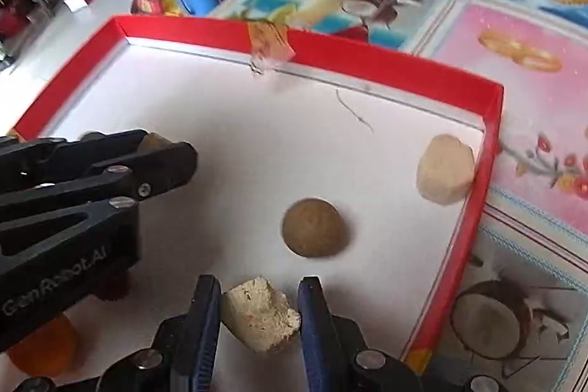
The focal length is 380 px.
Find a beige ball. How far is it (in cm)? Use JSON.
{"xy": [312, 229], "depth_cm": 13.4}
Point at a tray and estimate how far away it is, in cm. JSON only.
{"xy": [340, 125], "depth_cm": 17.7}
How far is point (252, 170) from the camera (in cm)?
17.7
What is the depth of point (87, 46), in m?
0.24
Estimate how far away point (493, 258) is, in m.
0.13
